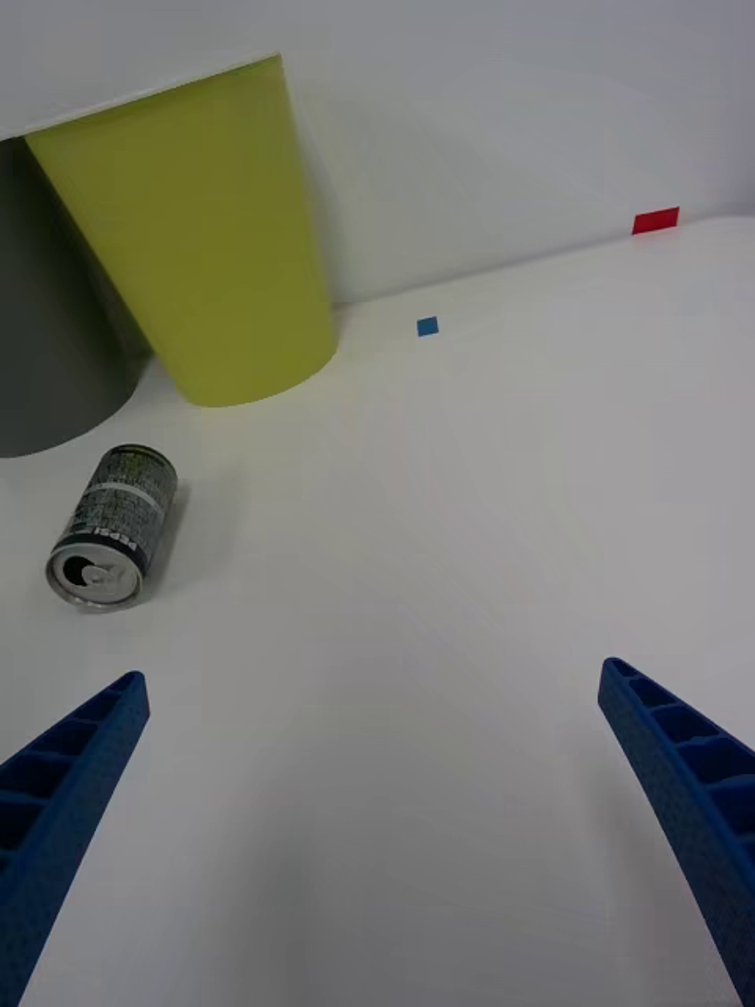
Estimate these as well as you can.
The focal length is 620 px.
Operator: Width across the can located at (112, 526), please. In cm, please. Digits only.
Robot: 5.2
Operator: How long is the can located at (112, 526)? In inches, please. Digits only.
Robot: 4.4
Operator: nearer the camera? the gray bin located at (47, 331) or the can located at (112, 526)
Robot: can
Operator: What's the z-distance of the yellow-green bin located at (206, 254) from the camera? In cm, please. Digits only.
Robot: 44.5
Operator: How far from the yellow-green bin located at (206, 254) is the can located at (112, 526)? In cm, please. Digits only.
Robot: 22.0
